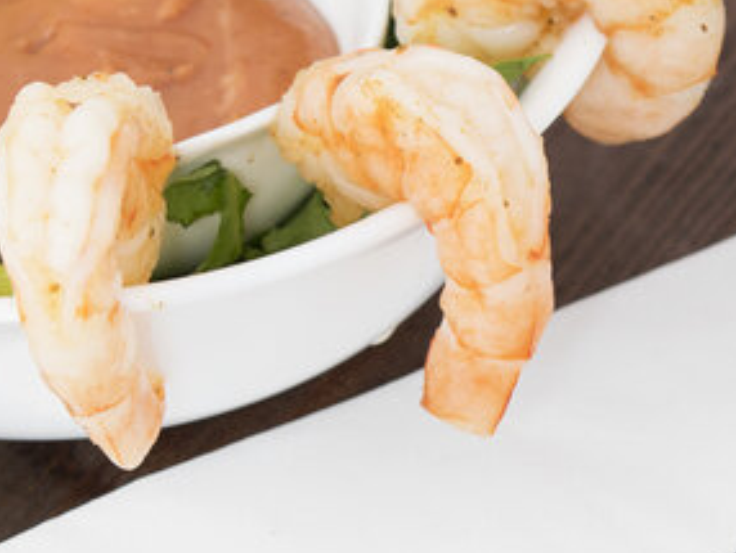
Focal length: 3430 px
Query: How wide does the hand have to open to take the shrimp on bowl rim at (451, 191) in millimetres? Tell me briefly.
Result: The shrimp on bowl rim at (451, 191) has a width of 29mm.
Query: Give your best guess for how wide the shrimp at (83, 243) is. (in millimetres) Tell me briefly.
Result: The width of the shrimp at (83, 243) is 21mm.
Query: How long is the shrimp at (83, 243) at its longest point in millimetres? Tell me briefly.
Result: The longest side of the shrimp at (83, 243) is approximately 50mm.
